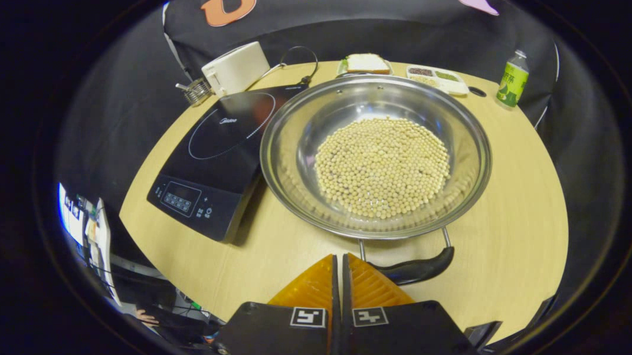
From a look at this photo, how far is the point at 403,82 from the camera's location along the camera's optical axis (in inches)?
9.59

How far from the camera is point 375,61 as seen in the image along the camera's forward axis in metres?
0.42

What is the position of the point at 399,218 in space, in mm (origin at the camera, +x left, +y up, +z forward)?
(-91, -51, 190)

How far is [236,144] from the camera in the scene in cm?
27.6

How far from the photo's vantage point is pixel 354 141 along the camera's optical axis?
10.56 inches

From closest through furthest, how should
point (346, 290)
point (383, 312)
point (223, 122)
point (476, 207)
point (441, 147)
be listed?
point (383, 312), point (346, 290), point (476, 207), point (441, 147), point (223, 122)

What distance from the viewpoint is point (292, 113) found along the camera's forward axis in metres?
0.26

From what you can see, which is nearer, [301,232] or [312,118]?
[301,232]

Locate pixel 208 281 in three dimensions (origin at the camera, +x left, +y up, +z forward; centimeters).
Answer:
(16.1, -16.5, 20.2)

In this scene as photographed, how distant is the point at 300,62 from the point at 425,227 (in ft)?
2.57

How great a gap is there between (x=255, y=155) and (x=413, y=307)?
0.827ft

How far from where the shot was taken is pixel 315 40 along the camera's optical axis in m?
0.55

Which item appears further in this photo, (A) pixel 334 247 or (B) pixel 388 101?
(B) pixel 388 101

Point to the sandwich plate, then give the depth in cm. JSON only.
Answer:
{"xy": [362, 63], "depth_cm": 41.9}

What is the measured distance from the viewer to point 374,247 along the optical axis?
193 millimetres

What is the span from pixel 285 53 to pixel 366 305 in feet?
2.75

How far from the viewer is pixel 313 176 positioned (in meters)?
0.25

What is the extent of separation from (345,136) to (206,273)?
1.029ft
